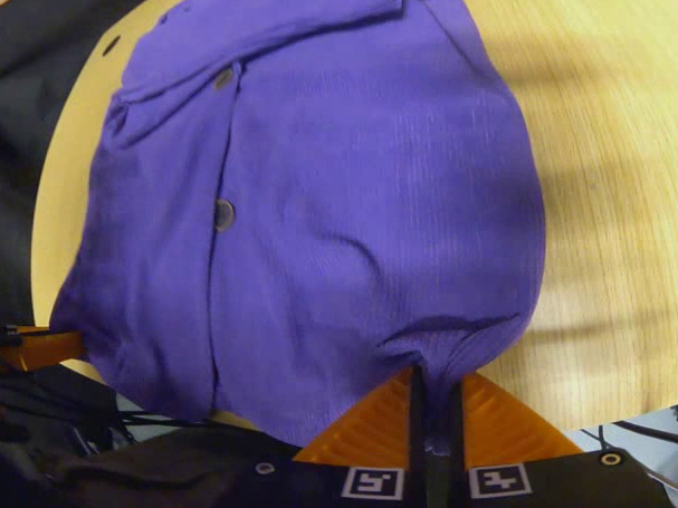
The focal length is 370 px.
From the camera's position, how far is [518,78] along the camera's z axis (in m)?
0.162

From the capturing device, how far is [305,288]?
0.187m

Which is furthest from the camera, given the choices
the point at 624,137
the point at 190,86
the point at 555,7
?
the point at 190,86

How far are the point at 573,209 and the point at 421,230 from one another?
3.00 inches

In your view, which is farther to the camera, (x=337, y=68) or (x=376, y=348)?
(x=337, y=68)

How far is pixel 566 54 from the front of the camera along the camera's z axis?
0.492 feet

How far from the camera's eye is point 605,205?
137 millimetres

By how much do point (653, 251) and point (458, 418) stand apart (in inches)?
5.08

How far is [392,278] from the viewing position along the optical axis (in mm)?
168

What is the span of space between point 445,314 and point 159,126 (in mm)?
289

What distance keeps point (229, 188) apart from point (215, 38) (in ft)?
0.609

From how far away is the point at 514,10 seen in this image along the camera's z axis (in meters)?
0.167

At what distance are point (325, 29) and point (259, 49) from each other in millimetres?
55

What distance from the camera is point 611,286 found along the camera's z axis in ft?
0.436

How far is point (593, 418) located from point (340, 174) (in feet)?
0.649

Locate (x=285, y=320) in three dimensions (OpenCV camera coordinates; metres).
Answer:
(-0.030, 0.040, 0.190)

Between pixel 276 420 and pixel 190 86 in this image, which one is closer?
pixel 276 420

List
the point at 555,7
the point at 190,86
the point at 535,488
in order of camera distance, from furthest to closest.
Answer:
the point at 190,86, the point at 555,7, the point at 535,488

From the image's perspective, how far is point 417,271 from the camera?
0.164m

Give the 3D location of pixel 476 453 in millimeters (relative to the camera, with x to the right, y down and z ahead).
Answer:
(33, 64, 80)

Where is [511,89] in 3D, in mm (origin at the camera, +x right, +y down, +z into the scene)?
(92, -104, 164)

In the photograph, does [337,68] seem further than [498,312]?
Yes

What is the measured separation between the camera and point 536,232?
14.8 cm
